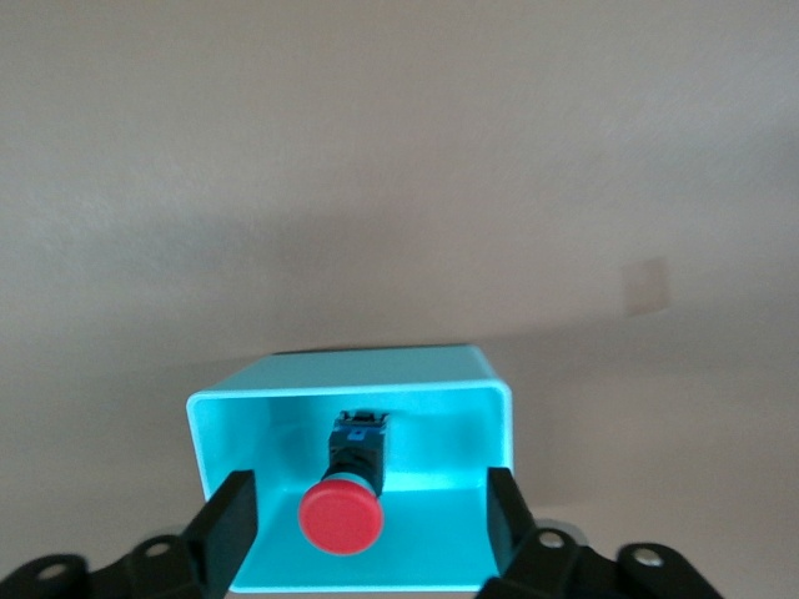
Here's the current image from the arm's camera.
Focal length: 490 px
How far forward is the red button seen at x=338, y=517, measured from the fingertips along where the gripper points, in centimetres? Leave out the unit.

4.8

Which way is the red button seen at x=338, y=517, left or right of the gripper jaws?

left

